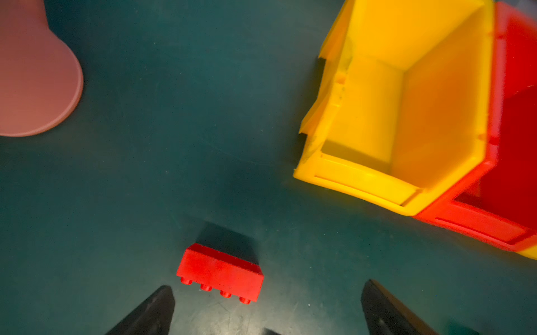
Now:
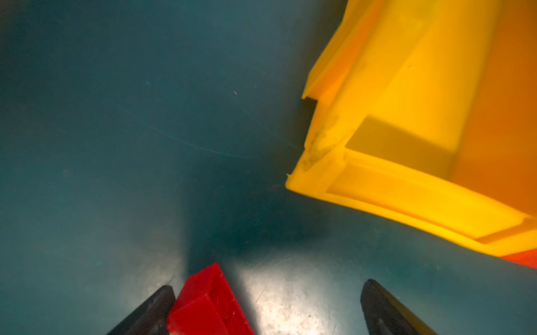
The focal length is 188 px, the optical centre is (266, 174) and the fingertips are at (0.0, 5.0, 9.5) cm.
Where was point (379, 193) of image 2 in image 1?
[341, 177]
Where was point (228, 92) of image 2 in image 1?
[257, 130]
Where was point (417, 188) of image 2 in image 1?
[359, 171]
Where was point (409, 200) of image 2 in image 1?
[357, 179]
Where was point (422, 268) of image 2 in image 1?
[381, 237]
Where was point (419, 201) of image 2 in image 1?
[362, 181]
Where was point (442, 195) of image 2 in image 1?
[372, 175]
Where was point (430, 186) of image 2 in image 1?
[365, 170]
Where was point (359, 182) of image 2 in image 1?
[330, 170]
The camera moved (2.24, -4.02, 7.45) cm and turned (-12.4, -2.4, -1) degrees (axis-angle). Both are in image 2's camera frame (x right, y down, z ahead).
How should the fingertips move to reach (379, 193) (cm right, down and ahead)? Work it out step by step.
Same point in image 1: (341, 177)
Lens distortion: small
Without the rotation = (341, 177) rotated by (12.4, 2.4, 1) degrees = (352, 137)
Shift in y = 137 - 193 = -56 px
Pixels from centre = 137 - 174 = -37 px
Depth = (focal length * move down - pixels from centre * move ahead) / shift = (188 * (-4.02) - (-37) * 7.45) / (-56) = (-755.76 - (-275.65)) / (-56) = -480.11 / (-56) = 8.6 cm
Right of the camera = (x - centre x) * depth / focal length = (379 - 266) * 8.6 / 188 = 5.2 cm
Down from the camera = (y - centre y) * depth / focal length = (193 - 174) * 8.6 / 188 = 0.9 cm
Offset = (right, down, depth) - fingertips = (5.2, 0.9, 8.6) - (0.0, 5.0, 9.5) = (5.2, -4.1, -0.9) cm
Would the fingertips close on that exact spot? no
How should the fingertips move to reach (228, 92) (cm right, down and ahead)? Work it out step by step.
Same point in image 1: (257, 130)
Lens distortion: small
Without the rotation = (257, 130) rotated by (12.4, 2.4, 1) degrees = (266, 84)
Shift in x = 266 - 228 = 38 px
Pixels from centre = 266 - 266 = 0 px
Depth = (focal length * move right - pixels from centre * move ahead) / shift = (188 * 2.24 - 0 * 7.45) / 38 = (421.12 - 0) / 38 = 421.12 / 38 = 11.1 cm
Right of the camera ~ -2.3 cm
Down from the camera ~ -4.5 cm
Offset = (right, down, depth) - fingertips = (-2.3, -4.5, 11.1) - (0.0, 5.0, 9.5) = (-2.3, -9.5, 1.6) cm
Would the fingertips close on that exact spot? no
